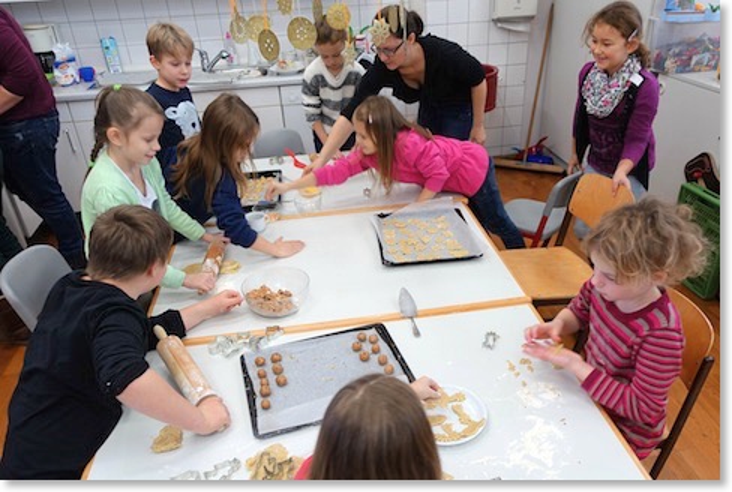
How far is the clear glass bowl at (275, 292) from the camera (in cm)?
150.3
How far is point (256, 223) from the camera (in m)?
1.880
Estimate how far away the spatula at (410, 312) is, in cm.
140.5
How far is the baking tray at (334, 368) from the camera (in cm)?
120.0
